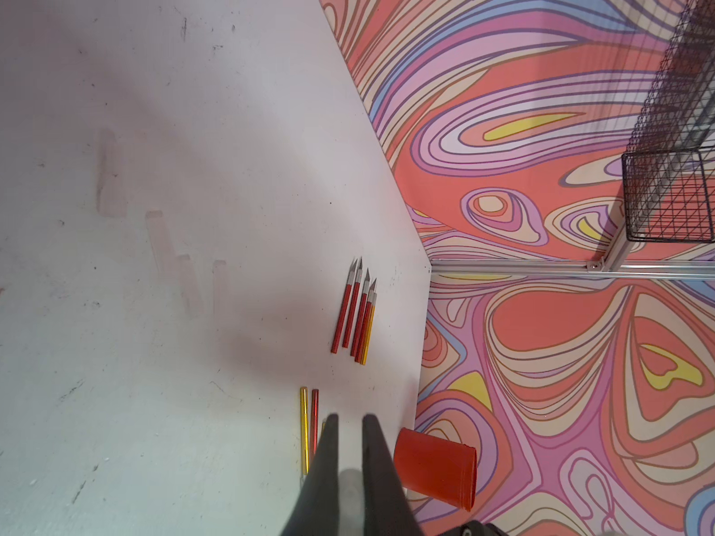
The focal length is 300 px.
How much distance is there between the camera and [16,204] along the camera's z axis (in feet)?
0.459

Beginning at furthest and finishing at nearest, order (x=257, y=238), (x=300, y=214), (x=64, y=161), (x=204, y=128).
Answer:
(x=300, y=214)
(x=257, y=238)
(x=204, y=128)
(x=64, y=161)

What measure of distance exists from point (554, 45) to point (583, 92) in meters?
0.093

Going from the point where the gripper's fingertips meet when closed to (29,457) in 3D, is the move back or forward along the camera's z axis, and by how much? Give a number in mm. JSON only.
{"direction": "forward", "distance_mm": 50}

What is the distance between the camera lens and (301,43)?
1.126 ft

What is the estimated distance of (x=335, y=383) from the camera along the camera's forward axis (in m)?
0.414

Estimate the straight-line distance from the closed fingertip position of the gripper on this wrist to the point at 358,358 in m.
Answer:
0.383

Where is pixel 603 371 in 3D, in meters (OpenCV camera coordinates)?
(0.570, 0.226, 0.718)

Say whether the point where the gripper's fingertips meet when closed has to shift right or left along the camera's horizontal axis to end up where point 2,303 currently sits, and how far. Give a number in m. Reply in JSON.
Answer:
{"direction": "left", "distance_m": 0.165}

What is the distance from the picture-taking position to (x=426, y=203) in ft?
2.436

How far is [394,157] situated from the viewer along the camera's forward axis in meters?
0.633

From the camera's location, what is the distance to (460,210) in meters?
0.744

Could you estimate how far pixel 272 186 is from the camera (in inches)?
11.83

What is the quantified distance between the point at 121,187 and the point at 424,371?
0.834 meters

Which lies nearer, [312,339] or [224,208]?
[224,208]

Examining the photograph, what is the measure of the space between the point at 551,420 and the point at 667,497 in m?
0.202

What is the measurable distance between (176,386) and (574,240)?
0.876m

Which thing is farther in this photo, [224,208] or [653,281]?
[653,281]

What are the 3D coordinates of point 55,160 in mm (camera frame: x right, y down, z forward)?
(-160, -53, 152)

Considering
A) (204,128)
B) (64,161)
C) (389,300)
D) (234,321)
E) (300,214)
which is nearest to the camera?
(64,161)

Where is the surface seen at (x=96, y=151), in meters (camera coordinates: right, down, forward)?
(-0.152, -0.064, 0.168)

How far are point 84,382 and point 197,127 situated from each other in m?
0.176

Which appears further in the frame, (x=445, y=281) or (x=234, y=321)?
(x=445, y=281)

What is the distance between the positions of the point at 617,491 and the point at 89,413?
0.887 metres

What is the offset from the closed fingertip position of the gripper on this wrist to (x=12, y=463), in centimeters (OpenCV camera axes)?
(-16.4, 3.9, 4.4)

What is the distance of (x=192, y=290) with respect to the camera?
0.223m

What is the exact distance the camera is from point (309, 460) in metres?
0.351
